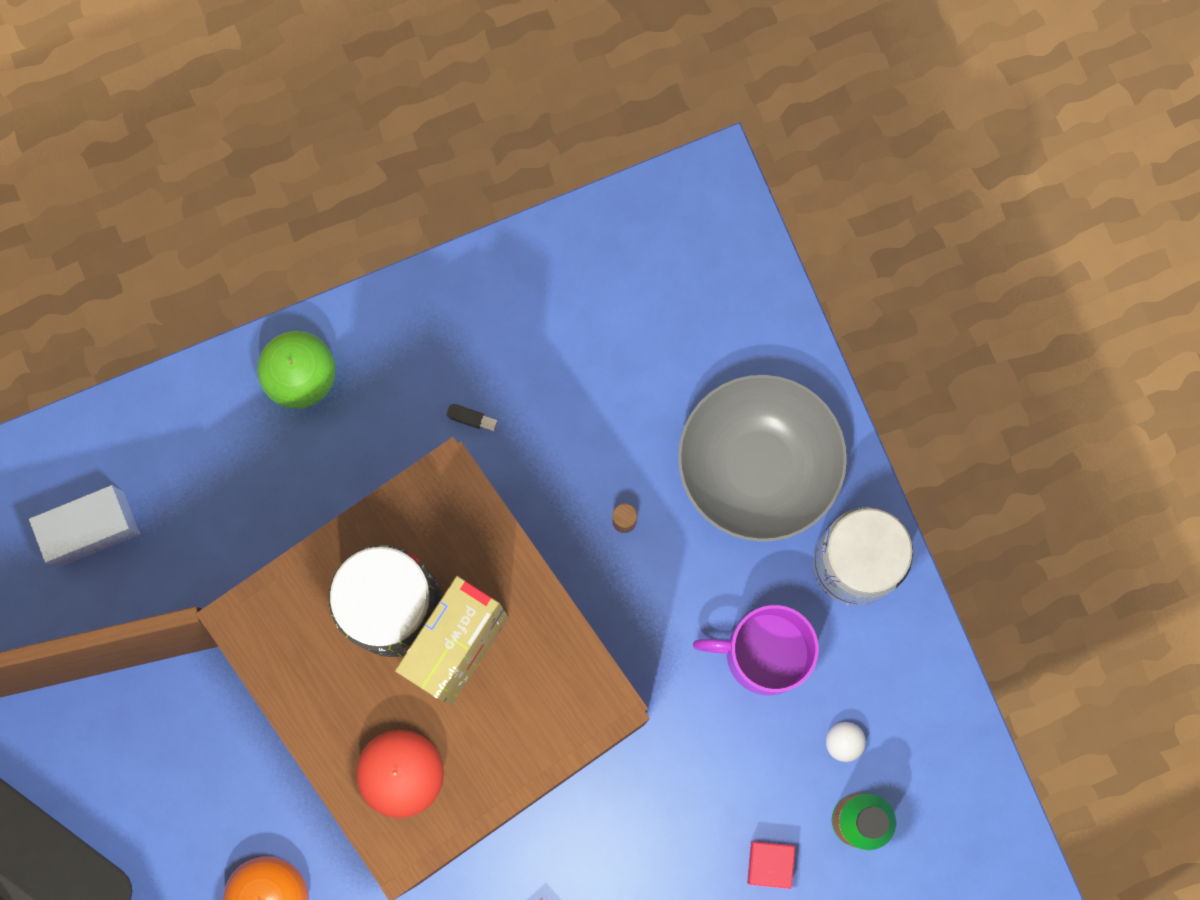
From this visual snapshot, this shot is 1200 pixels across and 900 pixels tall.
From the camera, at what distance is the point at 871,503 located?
2.29 meters

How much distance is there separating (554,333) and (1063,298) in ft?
3.85

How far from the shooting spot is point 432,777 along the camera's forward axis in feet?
6.28

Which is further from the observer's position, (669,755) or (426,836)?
(669,755)

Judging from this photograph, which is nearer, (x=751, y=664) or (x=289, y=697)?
(x=289, y=697)

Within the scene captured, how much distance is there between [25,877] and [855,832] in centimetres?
82.8

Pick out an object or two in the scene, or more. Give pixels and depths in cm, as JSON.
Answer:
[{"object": "block", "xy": [771, 865], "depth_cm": 219.4}, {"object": "cylinder", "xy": [624, 518], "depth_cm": 223.4}]

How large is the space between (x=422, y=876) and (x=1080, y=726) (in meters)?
1.45

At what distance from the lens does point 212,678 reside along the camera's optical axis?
2.26 meters

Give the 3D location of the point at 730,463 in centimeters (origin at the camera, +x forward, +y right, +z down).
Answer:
(228.9, 13.4, 1.4)

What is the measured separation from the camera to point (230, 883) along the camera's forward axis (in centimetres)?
217.6

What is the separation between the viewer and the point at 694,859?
223.6 centimetres

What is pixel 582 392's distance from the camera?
2.30 metres

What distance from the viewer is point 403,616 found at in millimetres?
1859

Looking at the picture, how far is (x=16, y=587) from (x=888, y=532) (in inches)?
34.97

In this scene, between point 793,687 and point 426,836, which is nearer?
point 426,836

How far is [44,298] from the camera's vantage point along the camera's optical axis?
10.631 feet

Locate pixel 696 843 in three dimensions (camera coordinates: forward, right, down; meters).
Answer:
(2.238, 0.097, 0.396)
